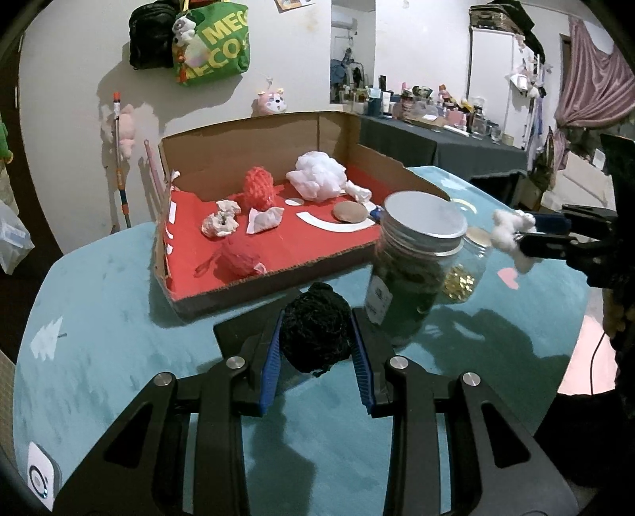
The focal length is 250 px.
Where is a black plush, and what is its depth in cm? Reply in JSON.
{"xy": [316, 330], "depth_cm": 9.7}
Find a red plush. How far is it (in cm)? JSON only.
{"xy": [258, 190], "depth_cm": 34.8}
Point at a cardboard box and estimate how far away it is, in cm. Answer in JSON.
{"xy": [212, 158], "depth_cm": 36.9}
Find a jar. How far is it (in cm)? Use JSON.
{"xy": [417, 246], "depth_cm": 13.0}
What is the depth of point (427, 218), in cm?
13.5
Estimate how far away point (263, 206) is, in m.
0.358
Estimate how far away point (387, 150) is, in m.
1.016
